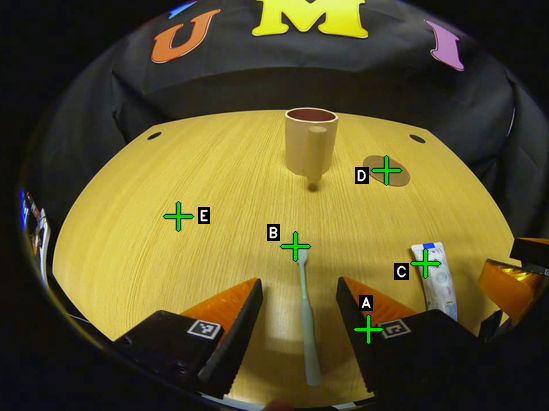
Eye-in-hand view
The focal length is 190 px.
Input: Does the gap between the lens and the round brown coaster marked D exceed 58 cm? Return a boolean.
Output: false
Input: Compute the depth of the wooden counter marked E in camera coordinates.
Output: 22.2 cm
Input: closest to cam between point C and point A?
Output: point A
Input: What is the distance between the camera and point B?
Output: 18.1 cm
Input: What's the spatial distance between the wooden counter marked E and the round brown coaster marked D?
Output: 32.7 cm
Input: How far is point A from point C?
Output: 13.1 cm
